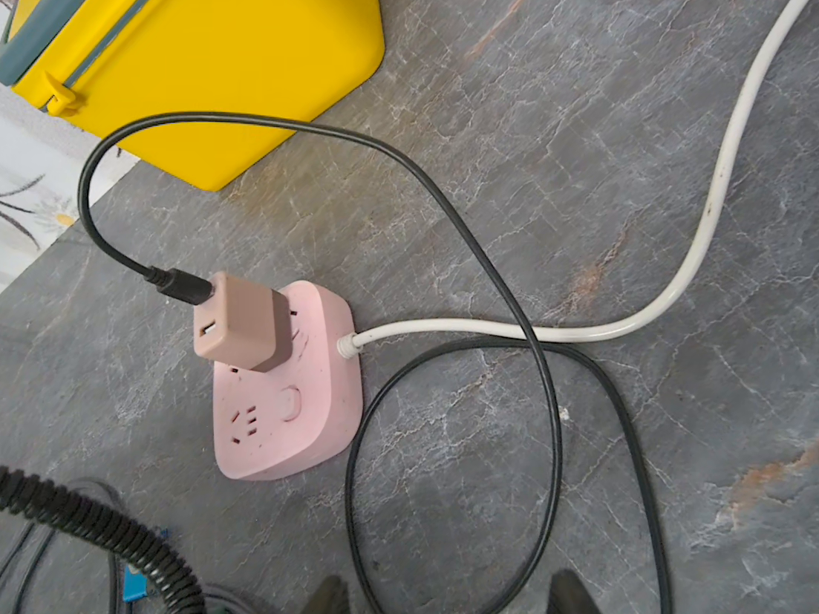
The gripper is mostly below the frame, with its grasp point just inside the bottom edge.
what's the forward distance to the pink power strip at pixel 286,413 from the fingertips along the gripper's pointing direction Counting only the direction the gripper points, the pink power strip at pixel 286,413 is ahead of the jaw tips by 15.8cm.
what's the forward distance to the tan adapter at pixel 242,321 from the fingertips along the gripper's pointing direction Counting only the direction the gripper points, the tan adapter at pixel 242,321 is ahead of the jaw tips by 17.1cm.
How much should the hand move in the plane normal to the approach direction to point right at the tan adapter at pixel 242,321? In the tool frame, pointing the fingers straight at the tan adapter at pixel 242,321 calls for a shift of 10.4cm left and 2.8cm down.
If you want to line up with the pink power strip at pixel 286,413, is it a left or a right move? Compared with the jaws, the pink power strip at pixel 286,413 is off to the left.
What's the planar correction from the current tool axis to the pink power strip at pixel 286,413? Aligning the claw with the pink power strip at pixel 286,413 in the gripper frame takes 8.3cm left and 7.4cm down.
